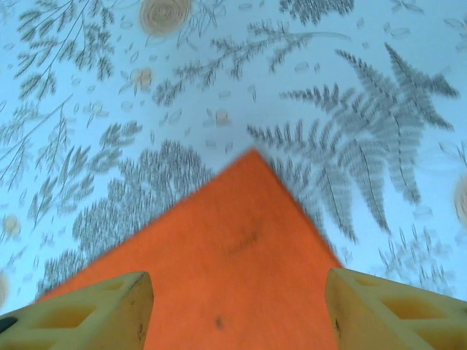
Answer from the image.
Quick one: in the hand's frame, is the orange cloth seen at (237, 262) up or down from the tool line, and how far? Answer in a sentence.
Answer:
Go 0.047m down.
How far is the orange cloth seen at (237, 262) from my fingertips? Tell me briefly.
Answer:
approx 0.078m
